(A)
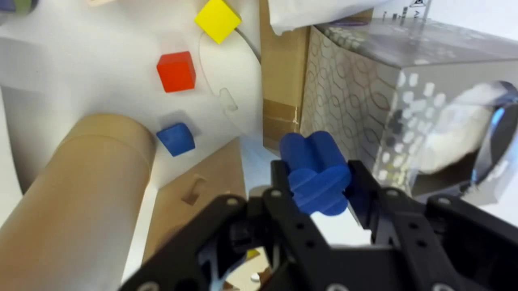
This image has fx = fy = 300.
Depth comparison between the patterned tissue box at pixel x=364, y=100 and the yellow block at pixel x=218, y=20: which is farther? I'd go with the yellow block.
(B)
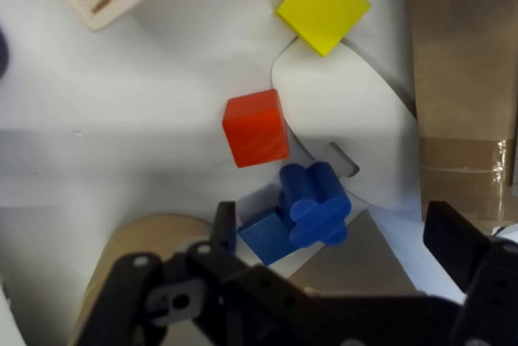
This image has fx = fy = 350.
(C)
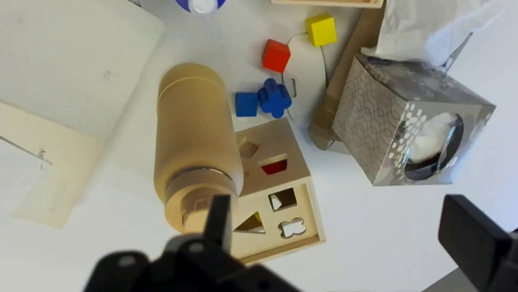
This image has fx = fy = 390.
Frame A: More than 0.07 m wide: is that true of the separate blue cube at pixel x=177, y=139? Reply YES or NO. NO
